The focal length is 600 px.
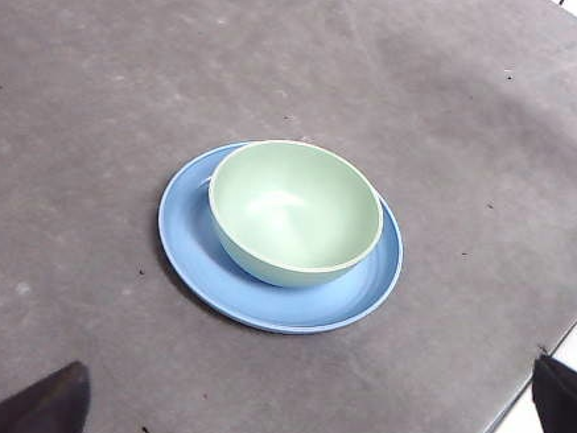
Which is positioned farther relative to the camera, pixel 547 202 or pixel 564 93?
pixel 564 93

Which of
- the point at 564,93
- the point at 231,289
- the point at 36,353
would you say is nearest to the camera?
the point at 36,353

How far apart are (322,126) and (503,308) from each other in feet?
0.845

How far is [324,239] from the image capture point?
506mm

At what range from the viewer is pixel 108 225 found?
0.482m

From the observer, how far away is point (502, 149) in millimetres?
665

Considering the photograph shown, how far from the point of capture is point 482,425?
42.8 cm

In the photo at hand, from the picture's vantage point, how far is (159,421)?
0.383 m

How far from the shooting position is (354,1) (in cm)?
82.3

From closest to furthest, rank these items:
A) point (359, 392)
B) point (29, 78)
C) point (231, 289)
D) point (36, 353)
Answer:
point (36, 353) < point (359, 392) < point (231, 289) < point (29, 78)

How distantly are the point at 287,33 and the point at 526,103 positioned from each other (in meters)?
0.308

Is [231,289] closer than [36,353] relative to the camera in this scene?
No

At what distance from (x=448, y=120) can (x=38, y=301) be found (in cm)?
47.0

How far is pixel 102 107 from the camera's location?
0.574 metres

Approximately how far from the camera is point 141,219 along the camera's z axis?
1.616 feet

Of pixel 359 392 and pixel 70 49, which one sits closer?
pixel 359 392

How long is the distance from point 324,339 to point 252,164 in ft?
0.510

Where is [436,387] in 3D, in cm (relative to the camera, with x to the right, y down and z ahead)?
(11.0, 12.8, 44.1)

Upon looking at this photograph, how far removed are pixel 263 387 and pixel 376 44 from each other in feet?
1.649

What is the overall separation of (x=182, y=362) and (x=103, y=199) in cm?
16.2

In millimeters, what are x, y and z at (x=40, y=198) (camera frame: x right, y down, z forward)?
(-196, -14, 486)

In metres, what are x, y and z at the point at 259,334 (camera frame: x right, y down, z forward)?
(-0.021, 0.087, 0.440)

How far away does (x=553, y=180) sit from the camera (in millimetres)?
647
